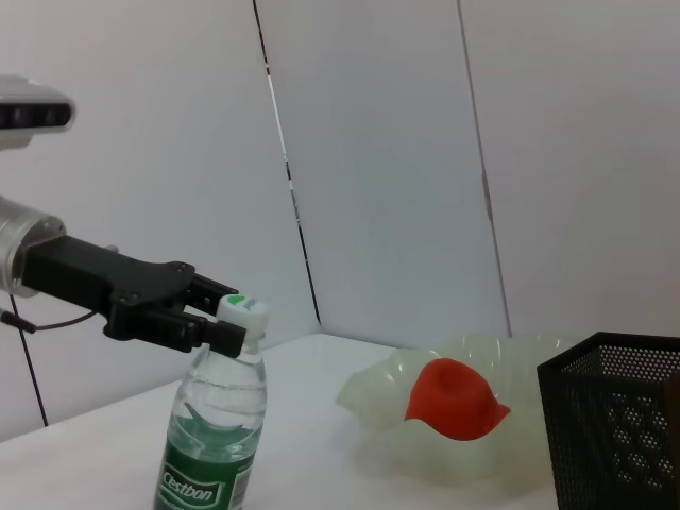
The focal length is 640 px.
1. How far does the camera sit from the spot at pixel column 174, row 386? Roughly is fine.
85 cm
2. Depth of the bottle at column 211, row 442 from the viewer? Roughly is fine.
40 cm
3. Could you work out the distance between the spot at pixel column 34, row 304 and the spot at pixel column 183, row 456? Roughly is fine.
48 cm
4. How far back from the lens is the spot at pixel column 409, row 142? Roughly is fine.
73 cm
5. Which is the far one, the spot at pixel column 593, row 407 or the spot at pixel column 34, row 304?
the spot at pixel column 34, row 304
